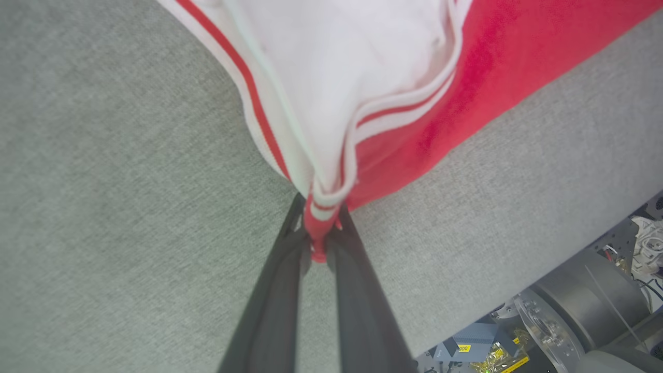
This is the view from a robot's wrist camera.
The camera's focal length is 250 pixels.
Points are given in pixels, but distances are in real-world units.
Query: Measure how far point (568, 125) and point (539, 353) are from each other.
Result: 61.6 cm
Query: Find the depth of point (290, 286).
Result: 6.5 cm
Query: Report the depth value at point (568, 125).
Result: 12.7 cm
